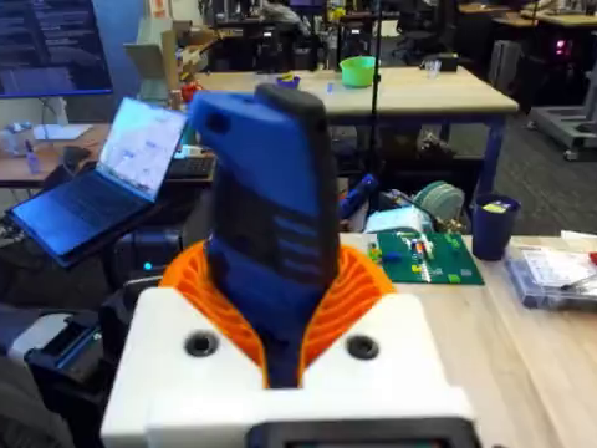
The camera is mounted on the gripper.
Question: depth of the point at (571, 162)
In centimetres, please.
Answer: It's 359.1cm away.

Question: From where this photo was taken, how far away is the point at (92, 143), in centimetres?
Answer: The camera is 171.4cm from the point at (92, 143).

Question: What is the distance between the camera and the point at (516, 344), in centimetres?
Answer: That's 65.8cm.

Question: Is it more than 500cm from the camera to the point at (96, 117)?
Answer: no

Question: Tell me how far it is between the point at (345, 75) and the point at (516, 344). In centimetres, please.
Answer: Around 204.0cm.

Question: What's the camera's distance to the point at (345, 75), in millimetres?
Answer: Depth: 2453mm.

